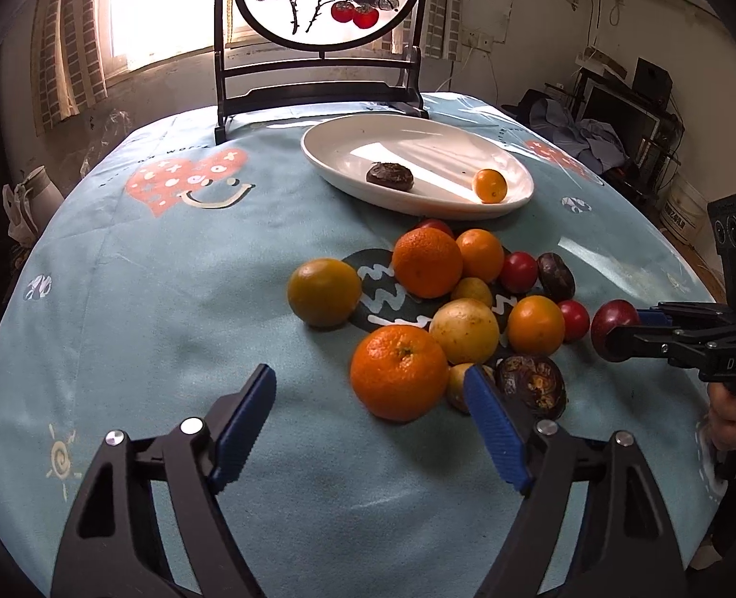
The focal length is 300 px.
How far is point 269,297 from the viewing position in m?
0.178

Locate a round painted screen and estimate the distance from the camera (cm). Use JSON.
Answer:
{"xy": [321, 46], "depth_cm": 34.8}

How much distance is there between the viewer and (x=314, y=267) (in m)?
0.154

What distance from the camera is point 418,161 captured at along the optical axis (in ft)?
1.038

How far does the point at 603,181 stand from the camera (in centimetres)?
40.5

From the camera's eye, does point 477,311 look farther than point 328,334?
No

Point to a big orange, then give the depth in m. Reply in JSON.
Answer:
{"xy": [399, 372], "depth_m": 0.118}

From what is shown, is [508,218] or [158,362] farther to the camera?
[508,218]

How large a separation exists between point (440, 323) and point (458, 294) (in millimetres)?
34

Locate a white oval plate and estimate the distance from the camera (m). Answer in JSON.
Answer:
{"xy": [350, 147], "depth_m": 0.324}

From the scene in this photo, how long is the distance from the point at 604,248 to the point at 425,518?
12.28 inches

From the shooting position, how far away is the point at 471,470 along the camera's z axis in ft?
0.398

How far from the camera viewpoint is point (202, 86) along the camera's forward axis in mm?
708

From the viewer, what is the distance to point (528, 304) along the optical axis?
156mm

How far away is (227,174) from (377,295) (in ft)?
0.739

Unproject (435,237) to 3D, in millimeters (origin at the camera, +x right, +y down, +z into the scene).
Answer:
(41, -37, 172)

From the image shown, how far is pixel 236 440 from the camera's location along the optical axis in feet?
0.242

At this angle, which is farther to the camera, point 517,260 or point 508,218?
point 508,218

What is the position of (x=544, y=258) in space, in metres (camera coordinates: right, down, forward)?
(0.133, -0.029, 0.193)

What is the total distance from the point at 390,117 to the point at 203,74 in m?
0.854
